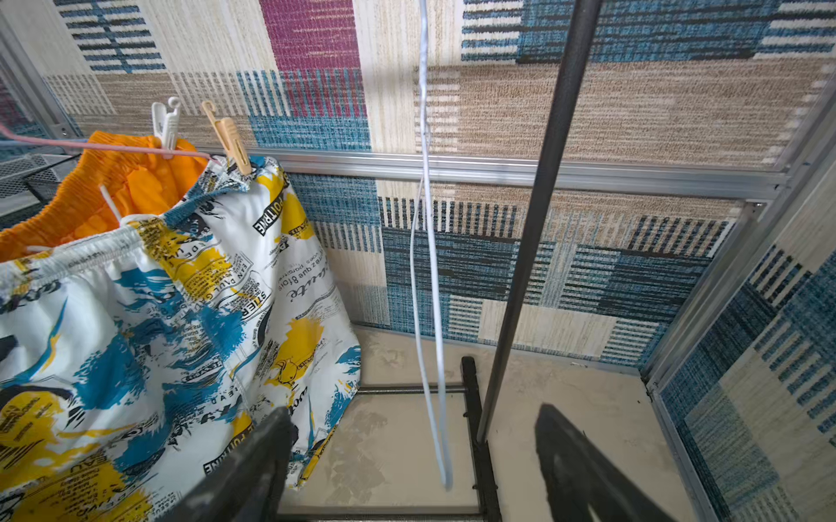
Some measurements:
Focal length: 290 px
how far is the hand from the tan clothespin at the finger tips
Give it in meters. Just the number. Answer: 0.358
